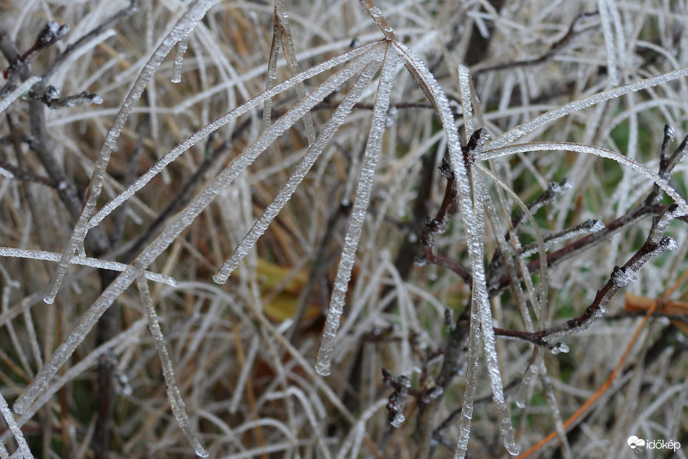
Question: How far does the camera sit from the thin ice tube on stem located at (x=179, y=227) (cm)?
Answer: Roughly 25.8 cm

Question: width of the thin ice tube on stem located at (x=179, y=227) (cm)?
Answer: Roughly 0.4 cm

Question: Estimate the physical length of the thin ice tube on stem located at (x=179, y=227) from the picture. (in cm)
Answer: Roughly 16.0 cm

